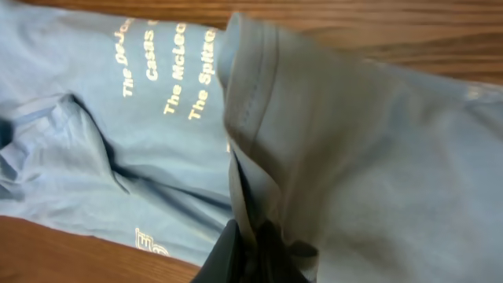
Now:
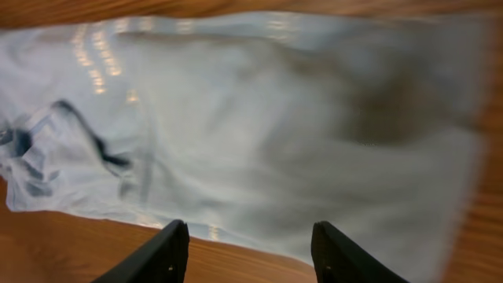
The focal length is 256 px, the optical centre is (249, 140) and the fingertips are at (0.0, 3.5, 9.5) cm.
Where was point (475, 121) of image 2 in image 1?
out of view
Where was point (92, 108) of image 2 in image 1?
[112, 111]
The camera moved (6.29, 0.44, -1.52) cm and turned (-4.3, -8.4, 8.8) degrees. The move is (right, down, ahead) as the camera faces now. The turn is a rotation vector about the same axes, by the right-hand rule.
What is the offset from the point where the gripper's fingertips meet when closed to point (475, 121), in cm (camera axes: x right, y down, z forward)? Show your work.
Match in image 1: out of view, so can't triangulate
Depth by eye ≈ 13.0 cm
Right of the camera = (x - centre x) · depth / focal length = (475 - 249) · 13.0 / 256 = 11.5 cm
Down from the camera = (y - centre y) · depth / focal length = (121 - 140) · 13.0 / 256 = -1.0 cm
Offset = (right, down, depth) - fingertips = (11.5, -1.0, 13.0) - (0.0, 3.5, 9.5) = (11.5, -4.5, 3.5) cm
Would the fingertips close on that exact spot? no
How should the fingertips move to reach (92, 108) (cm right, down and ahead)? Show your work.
Match in image 1: (112, 111)
Lens distortion: small
Without the rotation = (112, 111) rotated by (4.3, 8.4, -8.8) degrees = (152, 111)
Shift in x = 152 - 92 = 60 px
Pixels from centre = 152 - 249 = -97 px
Depth = (focal length · move right - pixels from centre · move ahead) / shift = (256 · 6.29 - (-97) · (-1.52)) / 60 = (1610.24 - 147.44) / 60 = 1462.8 / 60 = 24.4 cm
Right of the camera ≈ -15.2 cm
Down from the camera ≈ -3.1 cm
Offset = (right, down, depth) - fingertips = (-15.2, -3.1, 24.4) - (0.0, 3.5, 9.5) = (-15.2, -6.6, 14.9) cm
Would the fingertips close on that exact spot? no
